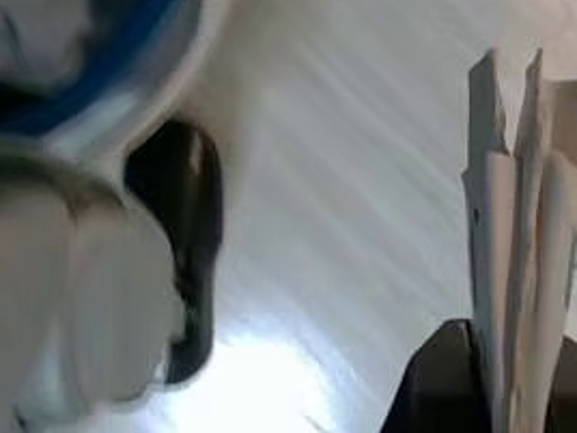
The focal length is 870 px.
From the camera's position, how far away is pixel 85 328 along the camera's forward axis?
302 mm

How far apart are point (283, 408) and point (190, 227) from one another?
16.7 cm

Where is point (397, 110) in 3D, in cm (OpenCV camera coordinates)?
(7.6, -7.3, 60.6)

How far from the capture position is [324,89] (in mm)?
605

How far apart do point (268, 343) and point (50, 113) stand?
31.5cm

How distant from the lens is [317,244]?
2.047ft

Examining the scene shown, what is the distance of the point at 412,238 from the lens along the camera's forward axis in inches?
24.41

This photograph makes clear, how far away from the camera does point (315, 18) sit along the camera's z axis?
1.954ft

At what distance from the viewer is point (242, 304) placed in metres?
0.633

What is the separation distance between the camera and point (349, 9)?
1.954 ft

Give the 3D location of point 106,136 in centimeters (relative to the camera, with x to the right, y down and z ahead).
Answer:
(-7.7, -3.4, 39.2)

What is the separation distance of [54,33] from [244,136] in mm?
211

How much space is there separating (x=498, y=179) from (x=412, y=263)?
0.550 m

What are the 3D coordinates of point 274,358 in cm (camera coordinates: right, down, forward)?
(-0.9, 10.3, 63.7)

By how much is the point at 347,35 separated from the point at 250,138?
0.318 feet

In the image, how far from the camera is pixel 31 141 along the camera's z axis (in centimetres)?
35.5

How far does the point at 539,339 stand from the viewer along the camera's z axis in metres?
0.072

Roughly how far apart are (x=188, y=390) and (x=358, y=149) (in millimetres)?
211
